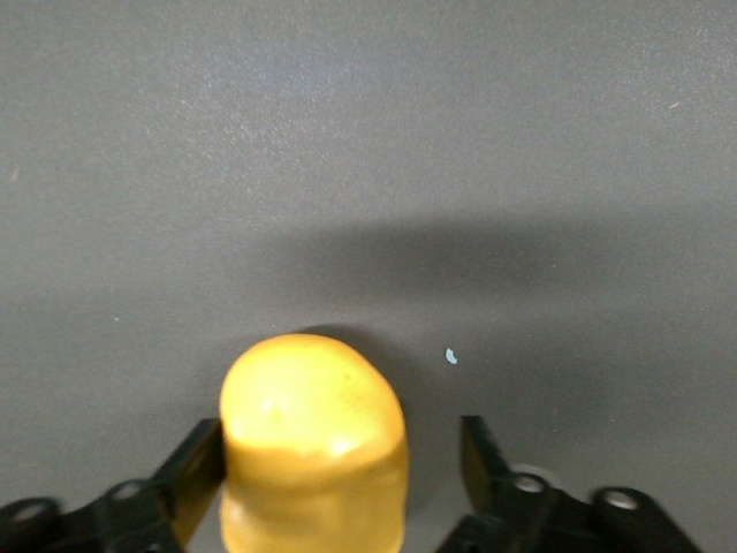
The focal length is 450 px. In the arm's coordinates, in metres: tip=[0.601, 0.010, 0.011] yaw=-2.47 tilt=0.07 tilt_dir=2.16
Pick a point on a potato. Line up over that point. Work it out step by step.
Potato: pixel (313, 445)
Where the gripper would land: (344, 450)
Error right in the image ≈ -0.007 m
Error up in the image ≈ 0.021 m
Image right, in the arm's axes = (cos(yaw), sin(yaw)) = (cos(-2.47), sin(-2.47)) = (-0.783, -0.622)
Image up, in the arm's axes = (-sin(yaw), cos(yaw)) = (0.622, -0.783)
Move = error right * image right + error up * image up = -0.007 * (-0.783, -0.622) + 0.021 * (0.622, -0.783) = (0.019, -0.012) m
New position = tip + move = (0.601, 0.010) + (0.019, -0.012) = (0.620, -0.002) m
Distance to move = sqrt(0.019^2 + (-0.012)^2) = 0.022 m
Lined up to begin with (within 0.02 m)? 0.022 >= 0.02, so no
